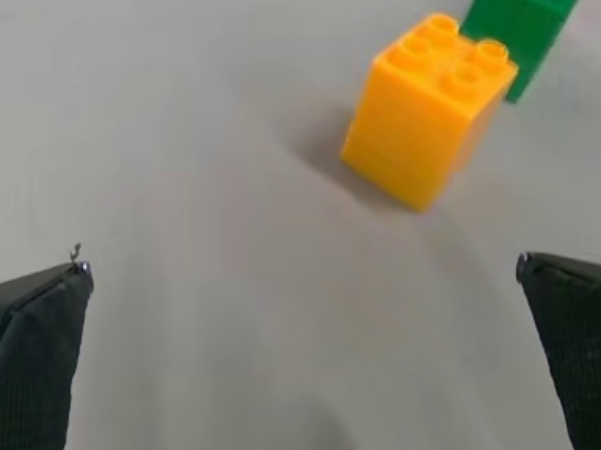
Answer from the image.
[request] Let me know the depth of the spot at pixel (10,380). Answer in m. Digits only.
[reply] 0.066
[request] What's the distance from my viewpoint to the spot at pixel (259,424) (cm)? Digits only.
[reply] 12.6
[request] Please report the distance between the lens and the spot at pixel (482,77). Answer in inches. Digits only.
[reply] 6.7
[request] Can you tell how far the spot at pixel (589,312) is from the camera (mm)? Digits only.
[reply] 84
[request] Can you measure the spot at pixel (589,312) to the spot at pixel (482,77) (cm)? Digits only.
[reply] 10.1
